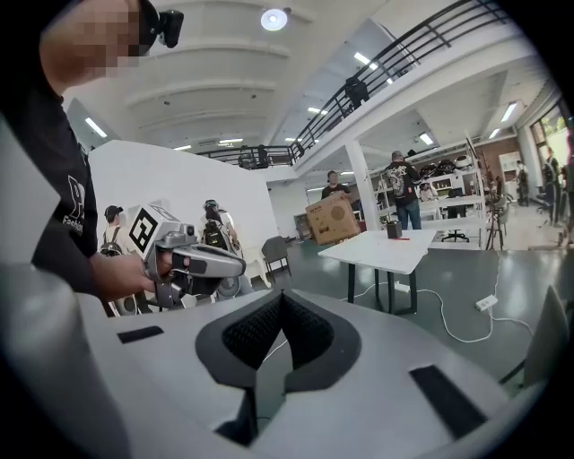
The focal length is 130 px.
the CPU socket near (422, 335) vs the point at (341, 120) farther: CPU socket not visible
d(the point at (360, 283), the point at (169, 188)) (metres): 3.34
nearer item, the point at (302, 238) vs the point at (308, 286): point at (308, 286)
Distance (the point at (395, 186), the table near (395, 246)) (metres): 1.56
